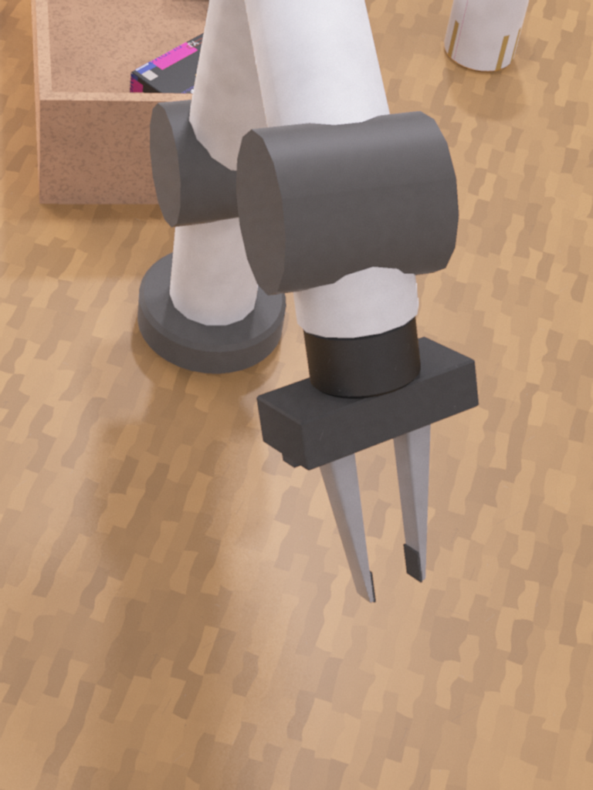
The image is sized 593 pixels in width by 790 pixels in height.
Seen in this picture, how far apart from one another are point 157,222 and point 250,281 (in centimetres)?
18.1

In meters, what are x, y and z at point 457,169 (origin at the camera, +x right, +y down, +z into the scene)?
(0.156, -0.218, 1.619)

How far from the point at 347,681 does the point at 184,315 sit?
0.352 meters

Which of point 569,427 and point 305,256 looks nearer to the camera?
point 305,256

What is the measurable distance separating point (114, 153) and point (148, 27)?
27.2 centimetres

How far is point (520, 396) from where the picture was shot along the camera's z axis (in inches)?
56.38

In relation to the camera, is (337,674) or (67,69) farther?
(67,69)

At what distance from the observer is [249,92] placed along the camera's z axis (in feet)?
3.889

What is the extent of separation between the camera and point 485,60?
1709mm

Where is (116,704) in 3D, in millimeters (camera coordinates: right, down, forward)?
(-128, 220, 1189)

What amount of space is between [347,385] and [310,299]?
56 millimetres

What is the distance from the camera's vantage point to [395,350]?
38.79 inches

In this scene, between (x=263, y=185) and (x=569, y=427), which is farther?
(x=569, y=427)

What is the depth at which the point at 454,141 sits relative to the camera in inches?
64.81

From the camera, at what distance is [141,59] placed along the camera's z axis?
1669mm

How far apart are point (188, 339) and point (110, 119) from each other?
0.219 metres

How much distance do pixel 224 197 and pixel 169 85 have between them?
0.322 meters

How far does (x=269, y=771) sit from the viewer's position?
3.834 ft

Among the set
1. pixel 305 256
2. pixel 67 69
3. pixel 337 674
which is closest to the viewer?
pixel 305 256

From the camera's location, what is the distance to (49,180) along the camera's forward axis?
59.01 inches

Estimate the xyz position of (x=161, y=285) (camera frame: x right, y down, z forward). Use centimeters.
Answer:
(-11.4, -9.3, 141.9)

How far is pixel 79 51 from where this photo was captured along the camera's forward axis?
65.55 inches

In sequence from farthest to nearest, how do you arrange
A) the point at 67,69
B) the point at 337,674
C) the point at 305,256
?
the point at 67,69 → the point at 337,674 → the point at 305,256
